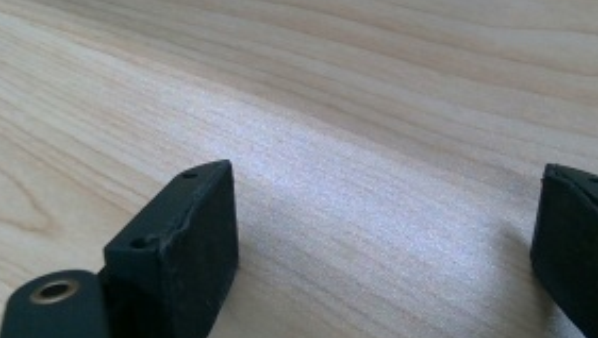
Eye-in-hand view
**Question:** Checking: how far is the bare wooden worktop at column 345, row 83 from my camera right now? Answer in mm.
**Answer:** around 129 mm

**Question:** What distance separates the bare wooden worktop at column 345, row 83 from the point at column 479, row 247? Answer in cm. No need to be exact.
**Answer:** around 6 cm

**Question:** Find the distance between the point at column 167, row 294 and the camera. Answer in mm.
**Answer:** around 65 mm

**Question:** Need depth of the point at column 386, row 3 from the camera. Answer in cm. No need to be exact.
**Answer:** around 14 cm

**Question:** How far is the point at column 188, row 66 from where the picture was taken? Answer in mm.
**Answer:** around 136 mm

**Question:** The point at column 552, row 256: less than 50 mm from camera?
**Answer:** no

